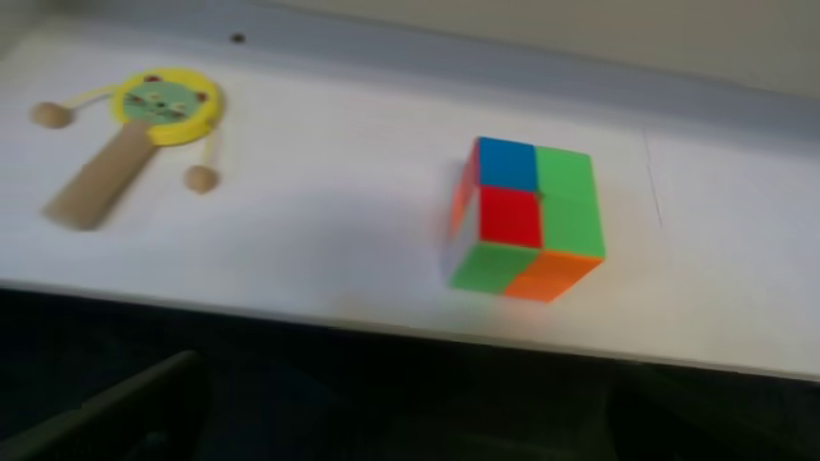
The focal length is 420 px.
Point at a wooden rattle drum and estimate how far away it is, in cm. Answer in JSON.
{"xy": [128, 138], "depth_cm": 19.9}
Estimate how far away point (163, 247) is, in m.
0.19
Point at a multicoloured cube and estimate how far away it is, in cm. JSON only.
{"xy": [525, 219], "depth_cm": 16.2}
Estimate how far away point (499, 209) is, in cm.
16.2
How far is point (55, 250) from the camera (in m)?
0.18
